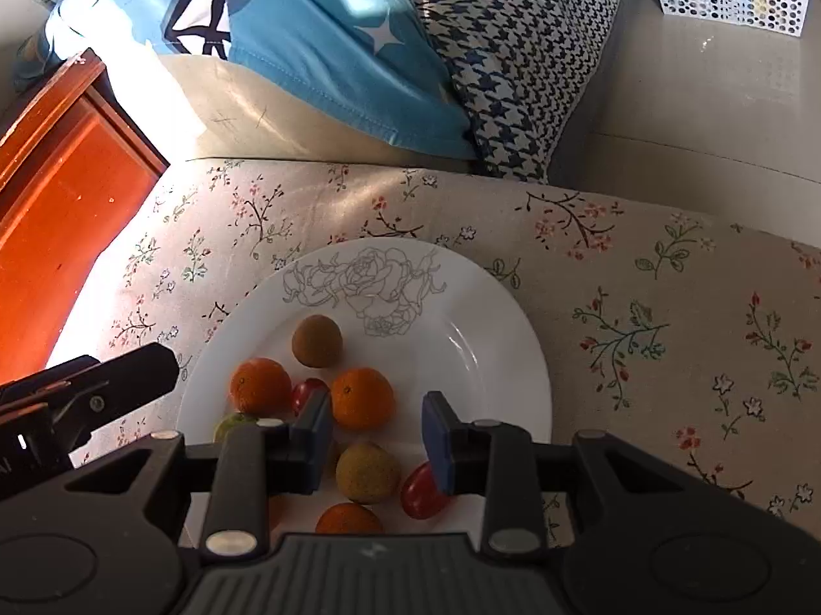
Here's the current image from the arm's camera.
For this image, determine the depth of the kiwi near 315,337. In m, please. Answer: approx. 0.237 meters
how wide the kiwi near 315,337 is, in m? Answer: approx. 0.026 meters
